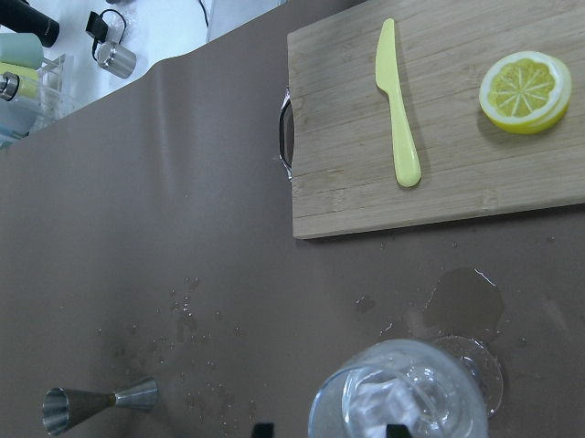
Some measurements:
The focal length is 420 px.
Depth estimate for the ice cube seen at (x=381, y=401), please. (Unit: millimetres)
~193 millimetres
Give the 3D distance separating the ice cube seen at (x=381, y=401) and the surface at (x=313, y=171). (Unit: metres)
~0.274 metres
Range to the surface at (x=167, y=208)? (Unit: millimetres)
~563 millimetres
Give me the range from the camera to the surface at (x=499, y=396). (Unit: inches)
~12.8 inches
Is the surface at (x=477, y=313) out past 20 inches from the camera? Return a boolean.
false
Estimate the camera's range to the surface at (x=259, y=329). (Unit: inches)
~17.8 inches
